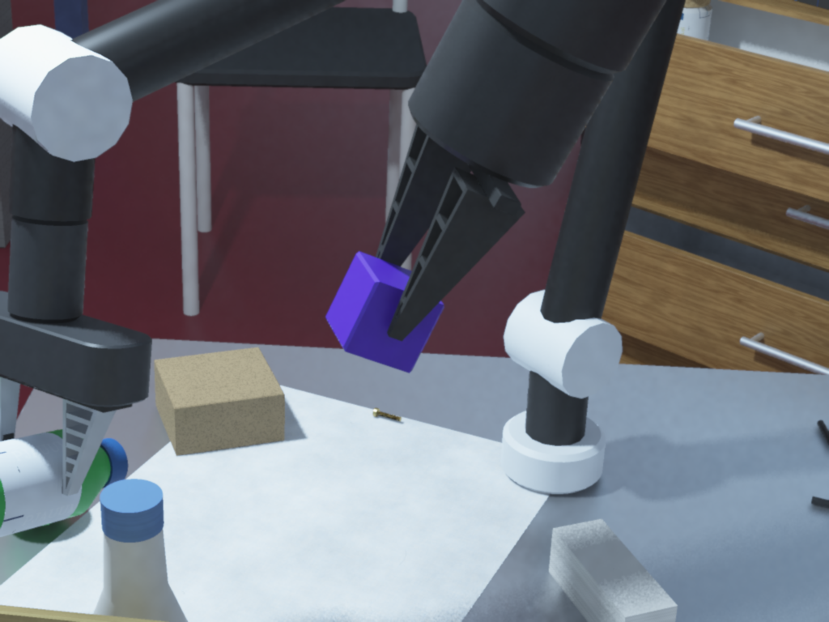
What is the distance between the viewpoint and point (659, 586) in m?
1.024

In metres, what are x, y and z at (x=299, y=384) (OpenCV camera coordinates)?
(-0.099, 0.063, 1.328)

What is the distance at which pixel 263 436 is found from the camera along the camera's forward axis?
1.234 metres

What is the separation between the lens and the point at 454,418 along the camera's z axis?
1.286 meters

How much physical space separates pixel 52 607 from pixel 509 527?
0.333 metres

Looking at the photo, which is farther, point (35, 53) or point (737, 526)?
point (737, 526)

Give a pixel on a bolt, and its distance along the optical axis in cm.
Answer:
(385, 415), 127.7 cm

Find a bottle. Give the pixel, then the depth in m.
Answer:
[43,480], 0.897 m

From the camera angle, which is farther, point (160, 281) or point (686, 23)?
point (160, 281)

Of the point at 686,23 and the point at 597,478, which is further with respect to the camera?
the point at 686,23

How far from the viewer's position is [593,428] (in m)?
1.209

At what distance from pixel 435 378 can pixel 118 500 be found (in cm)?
62.8

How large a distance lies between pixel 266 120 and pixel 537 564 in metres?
2.758

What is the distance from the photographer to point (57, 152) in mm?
856

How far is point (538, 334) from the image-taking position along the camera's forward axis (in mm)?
1150

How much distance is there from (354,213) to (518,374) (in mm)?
1914

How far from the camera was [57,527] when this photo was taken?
1.122m

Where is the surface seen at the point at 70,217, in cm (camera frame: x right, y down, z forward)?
(-19.5, -5.3, 87.6)

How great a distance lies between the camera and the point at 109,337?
34.31 inches
